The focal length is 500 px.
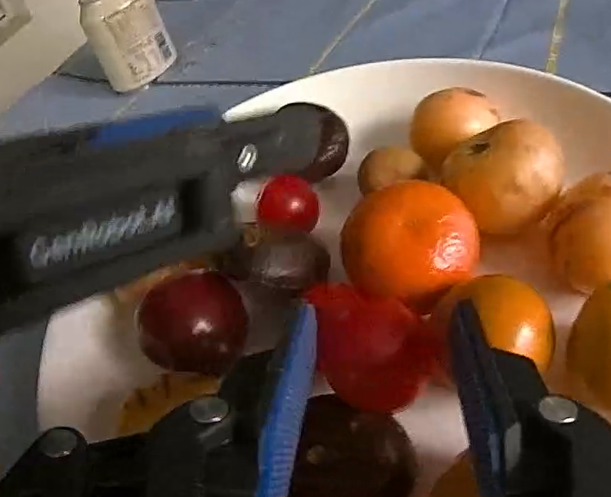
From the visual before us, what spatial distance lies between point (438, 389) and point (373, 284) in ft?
0.138

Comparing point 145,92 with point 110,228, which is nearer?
point 110,228

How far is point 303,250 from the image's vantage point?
17.5 centimetres

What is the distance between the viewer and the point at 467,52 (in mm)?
293

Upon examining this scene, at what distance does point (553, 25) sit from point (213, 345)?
11.65 inches

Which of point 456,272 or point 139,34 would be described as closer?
point 456,272

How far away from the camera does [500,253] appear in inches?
7.24

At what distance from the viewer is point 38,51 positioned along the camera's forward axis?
119.9 centimetres

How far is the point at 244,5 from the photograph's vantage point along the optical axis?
46.1 centimetres

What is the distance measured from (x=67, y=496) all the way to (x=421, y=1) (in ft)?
1.305

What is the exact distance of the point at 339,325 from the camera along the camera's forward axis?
0.144 metres

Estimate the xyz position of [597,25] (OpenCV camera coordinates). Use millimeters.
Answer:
(196, -149, 275)

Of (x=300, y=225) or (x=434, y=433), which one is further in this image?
(x=300, y=225)

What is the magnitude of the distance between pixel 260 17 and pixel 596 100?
334mm

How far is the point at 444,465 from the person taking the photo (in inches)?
5.59

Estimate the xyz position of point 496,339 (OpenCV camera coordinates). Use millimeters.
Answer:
(51, 26, 128)

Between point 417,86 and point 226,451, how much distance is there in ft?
0.669

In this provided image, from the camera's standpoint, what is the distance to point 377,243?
0.159 m

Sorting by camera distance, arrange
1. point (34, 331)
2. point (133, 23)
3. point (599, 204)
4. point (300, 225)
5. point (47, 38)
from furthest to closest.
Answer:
point (47, 38) → point (133, 23) → point (34, 331) → point (300, 225) → point (599, 204)

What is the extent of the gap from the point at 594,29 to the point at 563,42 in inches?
1.20

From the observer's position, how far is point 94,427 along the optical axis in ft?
0.561

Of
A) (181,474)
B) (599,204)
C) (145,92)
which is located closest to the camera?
(181,474)

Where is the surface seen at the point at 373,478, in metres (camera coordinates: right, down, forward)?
(0.016, 0.063, 0.126)
